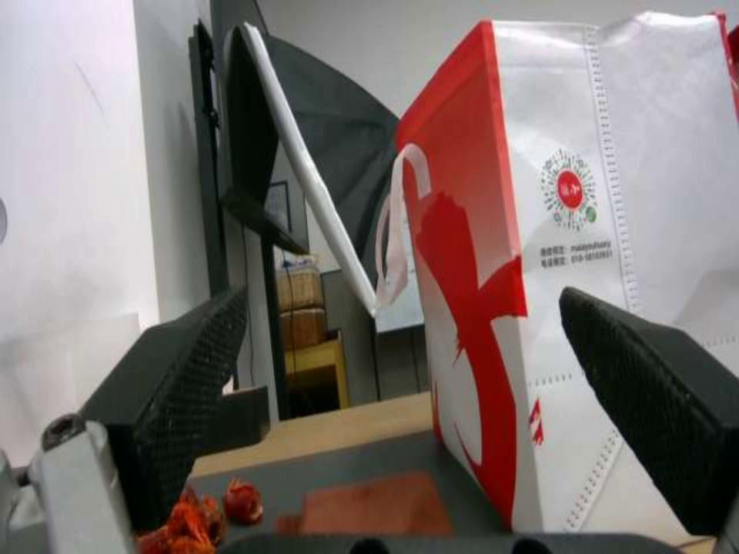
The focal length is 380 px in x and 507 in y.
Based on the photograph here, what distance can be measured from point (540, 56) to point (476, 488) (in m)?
0.336

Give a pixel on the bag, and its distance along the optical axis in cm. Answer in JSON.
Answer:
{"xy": [548, 327], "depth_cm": 27.7}

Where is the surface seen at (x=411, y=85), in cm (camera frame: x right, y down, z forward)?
(34.5, -124.9, 320.7)

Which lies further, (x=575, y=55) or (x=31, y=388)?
(x=31, y=388)

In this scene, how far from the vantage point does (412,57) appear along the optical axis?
3.216 meters

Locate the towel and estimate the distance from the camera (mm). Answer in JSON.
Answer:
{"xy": [369, 503], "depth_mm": 363}

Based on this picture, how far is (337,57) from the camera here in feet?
10.460

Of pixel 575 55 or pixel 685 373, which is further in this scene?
pixel 575 55

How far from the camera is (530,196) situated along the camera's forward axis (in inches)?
10.79

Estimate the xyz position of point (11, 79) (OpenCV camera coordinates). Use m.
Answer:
(-0.852, -0.354, 0.880)

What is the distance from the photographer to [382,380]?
3487 millimetres

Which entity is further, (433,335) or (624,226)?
(433,335)

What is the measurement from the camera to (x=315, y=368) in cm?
290.2

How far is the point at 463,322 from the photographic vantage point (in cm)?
34.4

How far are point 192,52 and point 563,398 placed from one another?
3.619ft

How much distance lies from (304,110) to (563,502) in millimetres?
959

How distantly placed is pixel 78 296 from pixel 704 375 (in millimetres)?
1117

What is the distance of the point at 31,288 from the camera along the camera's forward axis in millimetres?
884

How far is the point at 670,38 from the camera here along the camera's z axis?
293 millimetres
